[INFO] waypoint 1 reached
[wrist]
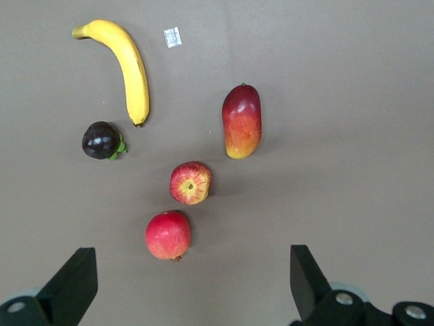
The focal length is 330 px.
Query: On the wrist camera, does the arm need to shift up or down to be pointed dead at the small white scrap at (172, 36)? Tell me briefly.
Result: Up, toward the small white scrap at (172, 36).
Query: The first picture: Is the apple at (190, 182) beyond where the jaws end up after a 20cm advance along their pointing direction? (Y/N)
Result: Y
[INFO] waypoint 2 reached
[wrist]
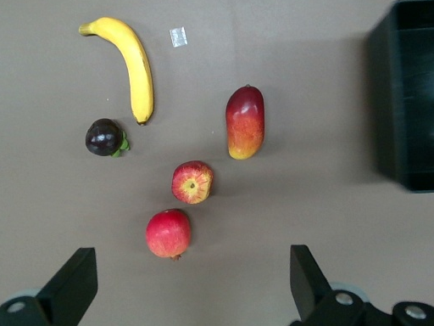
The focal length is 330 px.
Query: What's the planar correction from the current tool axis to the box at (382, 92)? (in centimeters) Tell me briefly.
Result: 26.7cm to the right and 8.8cm up, roughly.
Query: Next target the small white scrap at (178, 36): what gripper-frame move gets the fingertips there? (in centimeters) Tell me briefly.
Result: The fingertips need to go 5.3cm to the left, 18.2cm up and 40.0cm forward.
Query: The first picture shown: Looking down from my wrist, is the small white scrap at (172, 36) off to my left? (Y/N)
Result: Y
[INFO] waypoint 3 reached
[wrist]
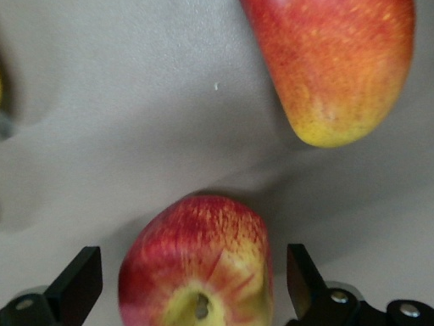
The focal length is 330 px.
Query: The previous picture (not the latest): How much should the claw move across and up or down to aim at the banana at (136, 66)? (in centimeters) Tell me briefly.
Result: 11.7cm to the left and 13.0cm up to line up with the banana at (136, 66).
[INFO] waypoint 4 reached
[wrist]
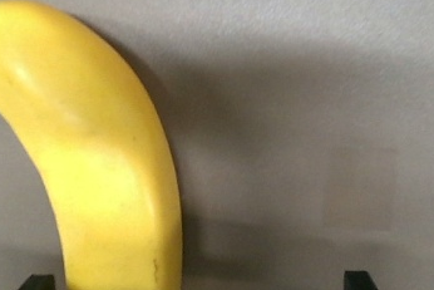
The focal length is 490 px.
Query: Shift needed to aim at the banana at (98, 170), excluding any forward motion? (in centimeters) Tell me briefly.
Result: About 2.7cm to the left and 4.5cm up.
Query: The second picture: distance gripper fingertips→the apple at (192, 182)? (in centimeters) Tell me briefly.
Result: The gap is 36.8cm.
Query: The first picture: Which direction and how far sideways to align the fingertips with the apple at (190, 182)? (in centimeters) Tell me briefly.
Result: 3.2cm to the left or so.
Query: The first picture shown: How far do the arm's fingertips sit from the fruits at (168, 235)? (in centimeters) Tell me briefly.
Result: It's 39.9cm.
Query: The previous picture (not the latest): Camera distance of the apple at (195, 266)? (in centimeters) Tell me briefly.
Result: 12.6cm or so.
